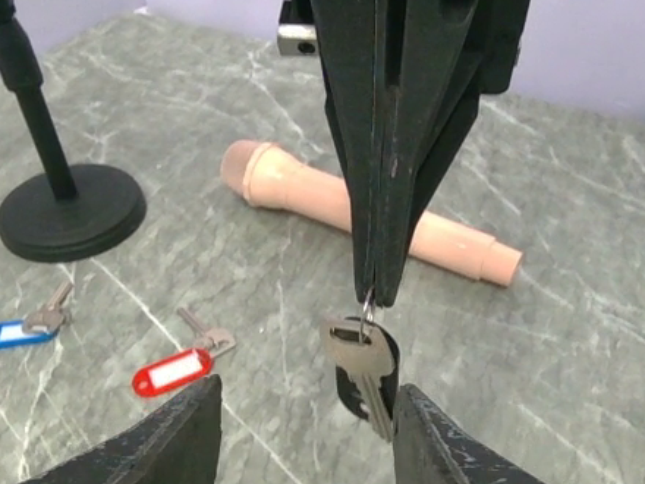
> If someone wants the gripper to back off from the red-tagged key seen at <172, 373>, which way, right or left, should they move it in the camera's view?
right
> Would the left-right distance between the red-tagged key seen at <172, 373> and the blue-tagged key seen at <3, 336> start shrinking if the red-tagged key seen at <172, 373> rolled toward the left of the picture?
yes
